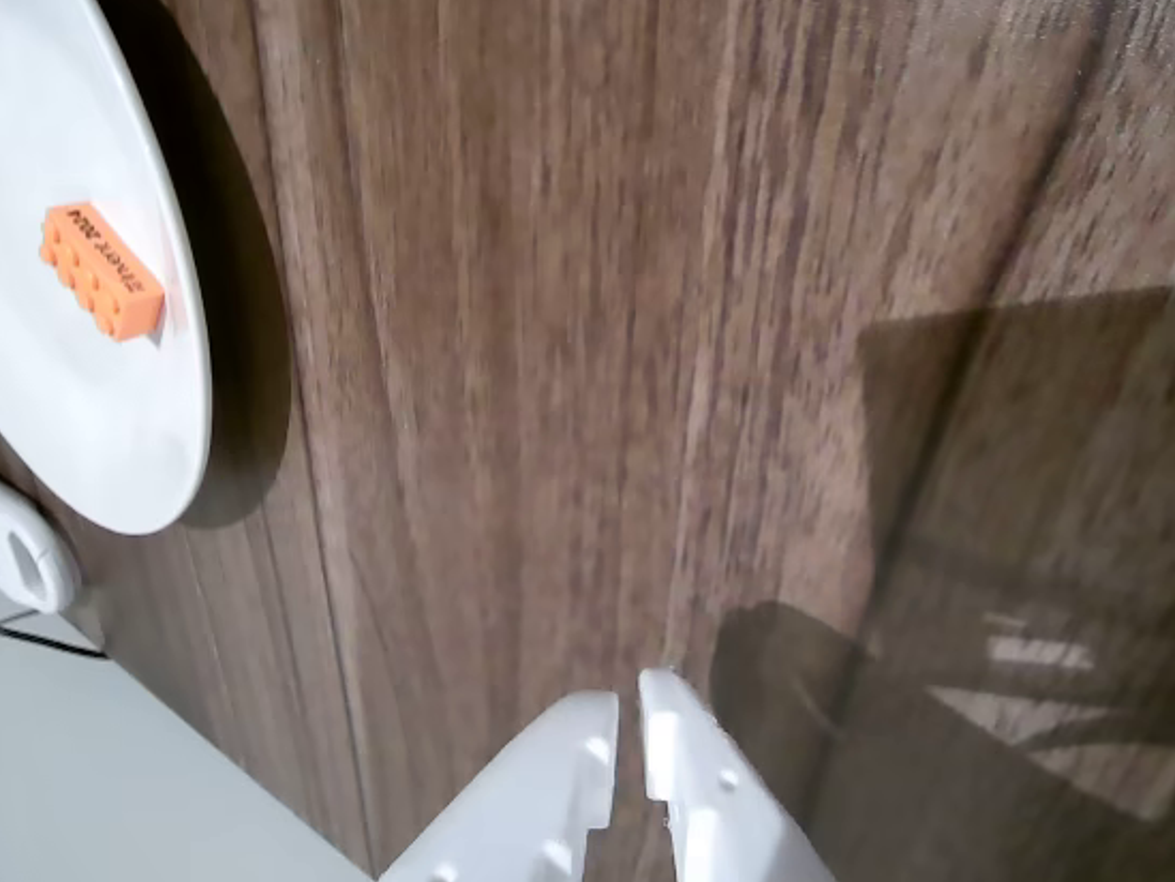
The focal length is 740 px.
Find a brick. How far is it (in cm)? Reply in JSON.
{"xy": [103, 270], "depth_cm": 20.2}
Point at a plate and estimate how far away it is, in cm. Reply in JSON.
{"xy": [46, 399], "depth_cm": 27.6}
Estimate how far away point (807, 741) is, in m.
0.139
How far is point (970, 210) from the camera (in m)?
0.094
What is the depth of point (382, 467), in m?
0.191
